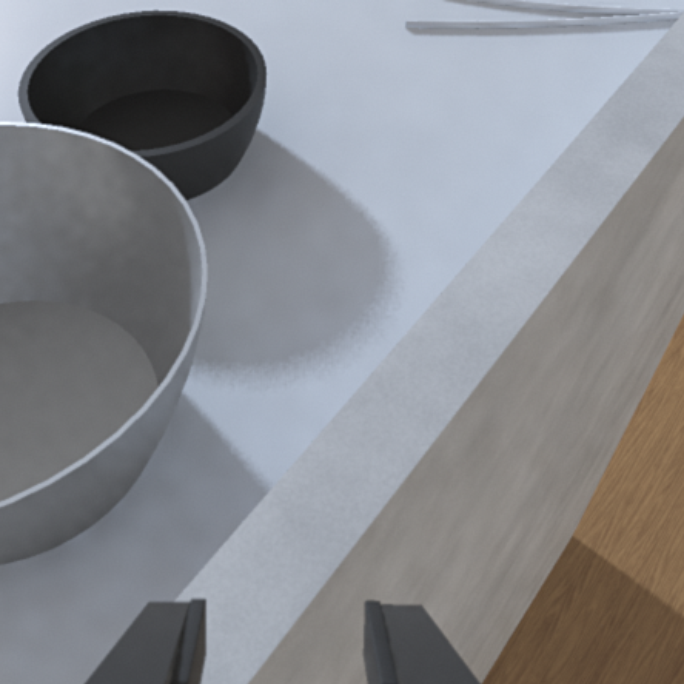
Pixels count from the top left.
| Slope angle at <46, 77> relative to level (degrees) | 79° |
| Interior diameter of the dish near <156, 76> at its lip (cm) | 9.8 centimetres |
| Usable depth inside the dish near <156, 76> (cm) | 3.3 centimetres |
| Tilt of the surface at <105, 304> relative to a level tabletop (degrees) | 66° |
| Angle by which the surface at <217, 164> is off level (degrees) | 71° |
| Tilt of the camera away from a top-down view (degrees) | 39° |
